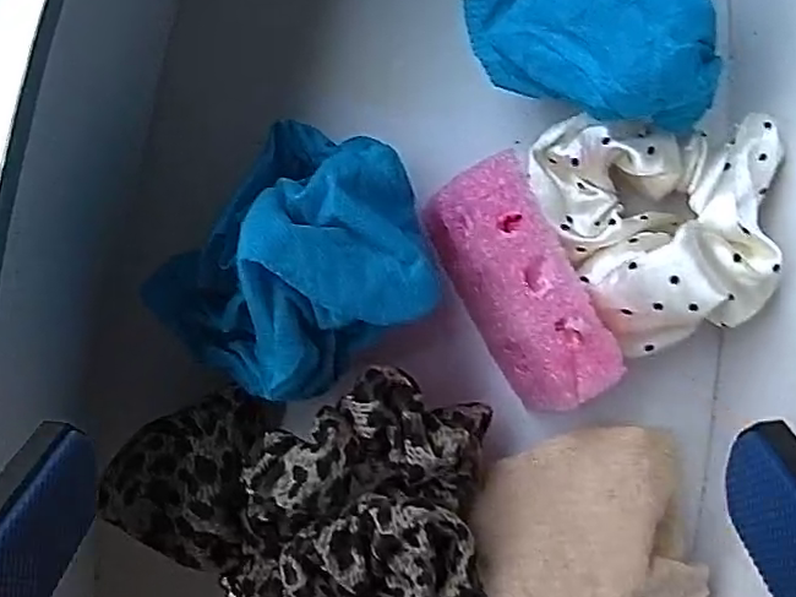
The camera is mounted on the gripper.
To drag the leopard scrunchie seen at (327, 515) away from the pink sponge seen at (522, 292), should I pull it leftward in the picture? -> yes
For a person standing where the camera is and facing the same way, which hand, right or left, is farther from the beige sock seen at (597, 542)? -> left
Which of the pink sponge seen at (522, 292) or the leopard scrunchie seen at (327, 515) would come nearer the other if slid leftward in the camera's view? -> the pink sponge
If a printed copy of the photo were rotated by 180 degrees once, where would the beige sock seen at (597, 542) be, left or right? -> left
